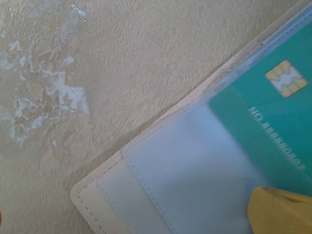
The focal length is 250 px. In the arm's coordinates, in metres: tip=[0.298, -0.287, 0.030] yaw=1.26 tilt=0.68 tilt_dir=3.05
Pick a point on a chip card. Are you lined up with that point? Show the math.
Chip card: pixel (283, 118)
Where the gripper would land if it went straight down: (126, 196)
Offset right in the image ≈ 0.062 m
Offset up in the image ≈ 0.032 m
Image right, in the arm's axes = (cos(yaw), sin(yaw)) = (cos(1.26), sin(1.26)) = (0.306, 0.952)
Image up, in the arm's axes = (-sin(yaw), cos(yaw)) = (-0.952, 0.306)
Move = offset right × image right + offset up × image up = 0.062 × (0.306, 0.952) + 0.032 × (-0.952, 0.306) = (-0.011, 0.069) m
Goal = tip + move = (0.298, -0.287) + (-0.011, 0.069) = (0.287, -0.218) m
Length of the move = √((-0.011)² + 0.069²) = 0.070 m
Lined up (within 0.02 m)? 0.070 ≥ 0.02, so no
